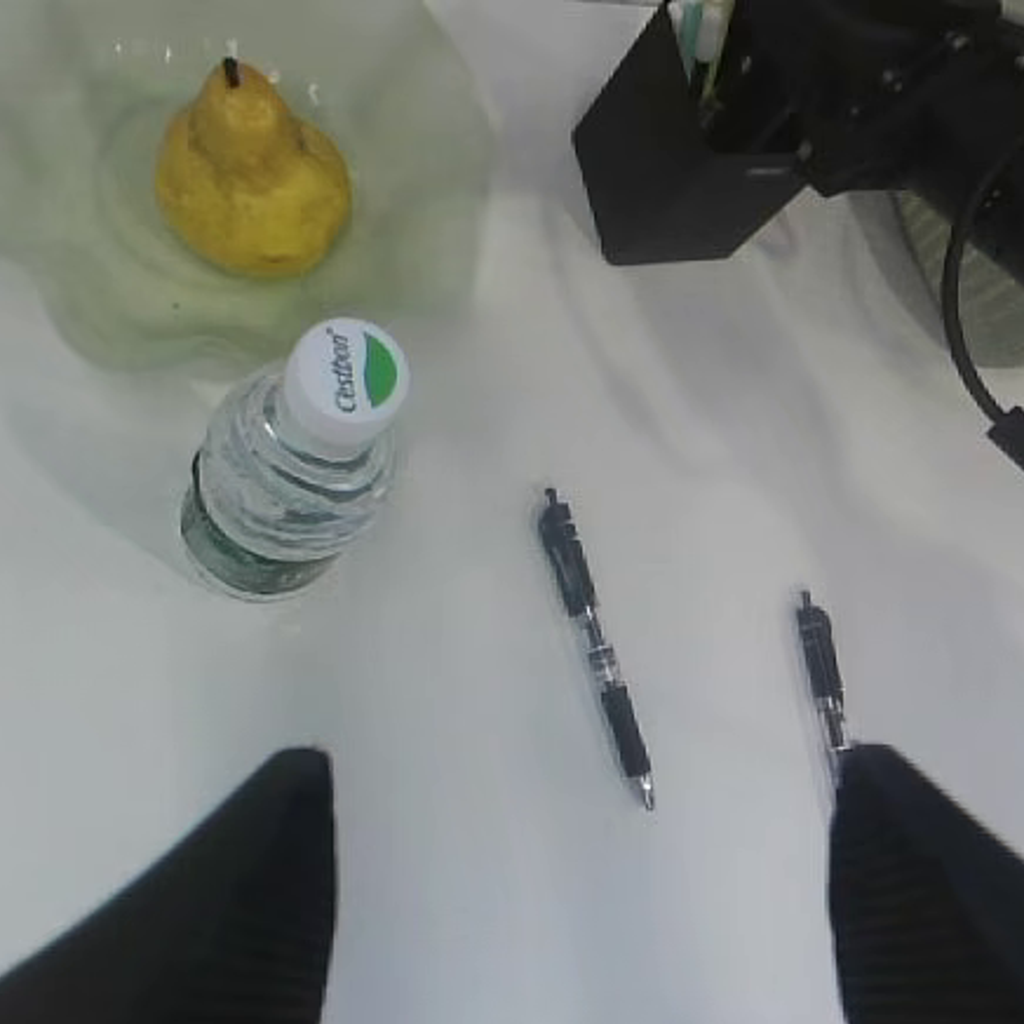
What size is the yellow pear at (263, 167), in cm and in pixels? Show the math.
Physical size ≈ 6.7 cm
Edge pixels: (189, 245), (306, 124)
Size in pixels = √((306 - 189)² + (245 - 124)²) = 168 px
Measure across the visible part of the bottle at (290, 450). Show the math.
Physical size ≈ 5.9 cm
Edge pixels: (232, 392), (368, 528)
Size in pixels = √((368 - 232)² + (528 - 392)²) = 192 px
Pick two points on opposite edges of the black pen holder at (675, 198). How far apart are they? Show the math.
Physical size ≈ 9.8 cm
Edge pixels: (597, 102), (759, 229)
Size in pixels = √((759 - 597)² + (229 - 102)²) = 206 px
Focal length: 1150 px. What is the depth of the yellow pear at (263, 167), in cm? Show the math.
Depth = focal length · physical size / size in pixels = 1150 · 6.7 / 168 = 45.9 cm
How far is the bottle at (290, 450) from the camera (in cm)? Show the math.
Depth = focal length · physical size / size in pixels = 1150 · 5.9 / 192 = 35.3 cm
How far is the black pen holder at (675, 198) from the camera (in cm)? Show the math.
Depth = focal length · physical size / size in pixels = 1150 · 9.8 / 206 = 54.7 cm
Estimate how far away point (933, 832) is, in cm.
9.8
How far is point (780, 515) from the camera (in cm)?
57.0
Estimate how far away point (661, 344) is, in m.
0.570
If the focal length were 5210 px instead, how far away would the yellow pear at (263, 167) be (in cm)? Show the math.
Depth = focal length · physical size / size in pixels = 5210 · 6.7 / 168 = 207.8 cm
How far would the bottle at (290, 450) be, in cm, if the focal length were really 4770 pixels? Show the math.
Depth = focal length · physical size / size in pixels = 4770 · 5.9 / 192 = 146.6 cm
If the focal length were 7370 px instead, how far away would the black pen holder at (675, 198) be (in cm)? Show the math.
Depth = focal length · physical size / size in pixels = 7370 · 9.8 / 206 = 350.6 cm
